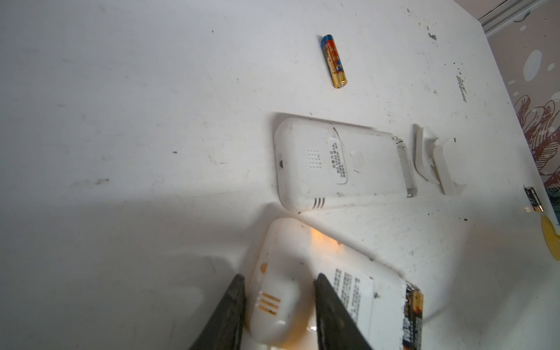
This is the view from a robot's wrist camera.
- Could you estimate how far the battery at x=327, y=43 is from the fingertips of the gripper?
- Roughly 17.1 cm
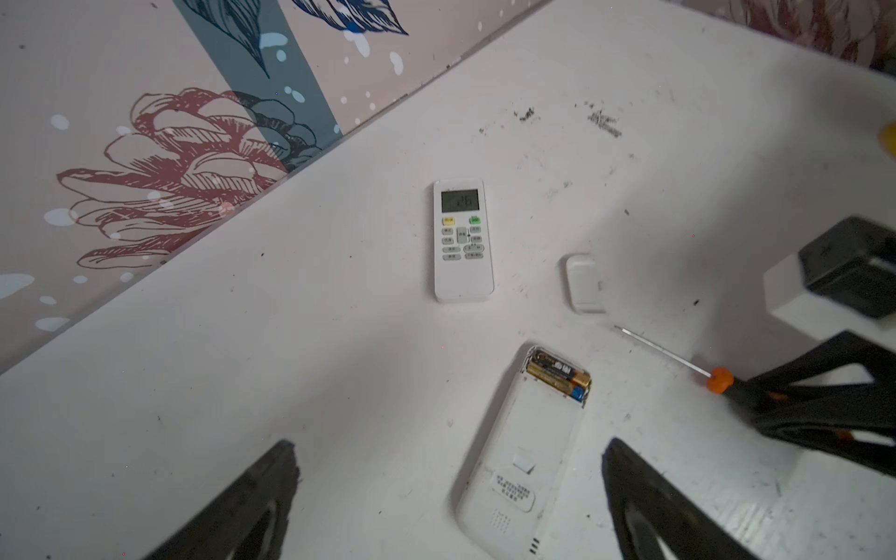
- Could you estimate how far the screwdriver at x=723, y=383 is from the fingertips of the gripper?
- Roughly 24.7 cm
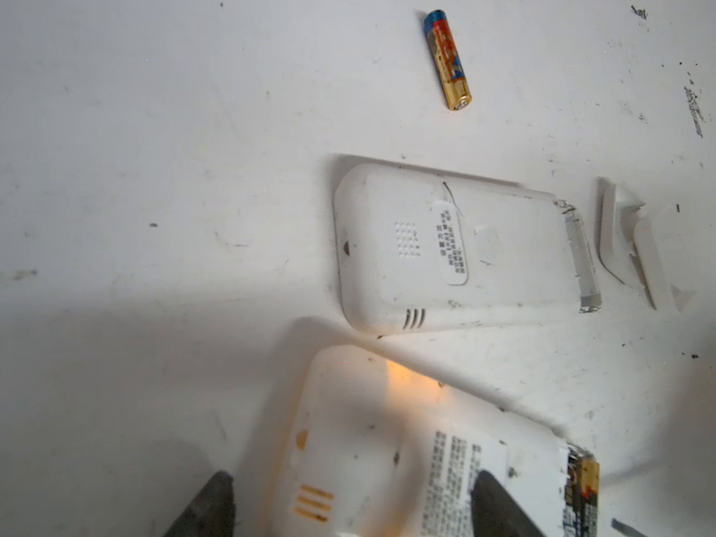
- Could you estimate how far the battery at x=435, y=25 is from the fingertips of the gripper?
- Roughly 17.7 cm
